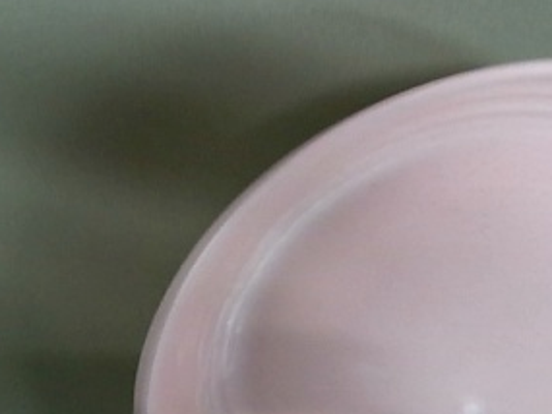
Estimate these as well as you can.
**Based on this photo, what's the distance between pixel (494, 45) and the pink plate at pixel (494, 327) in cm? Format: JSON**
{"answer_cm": 8.7}

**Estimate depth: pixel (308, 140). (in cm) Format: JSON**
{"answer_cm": 22.2}

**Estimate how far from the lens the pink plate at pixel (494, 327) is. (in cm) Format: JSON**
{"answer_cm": 23.7}

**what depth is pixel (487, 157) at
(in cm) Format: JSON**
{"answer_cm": 21.7}

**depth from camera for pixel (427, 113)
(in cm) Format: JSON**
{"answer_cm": 20.1}

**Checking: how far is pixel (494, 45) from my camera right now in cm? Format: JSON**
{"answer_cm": 22.2}

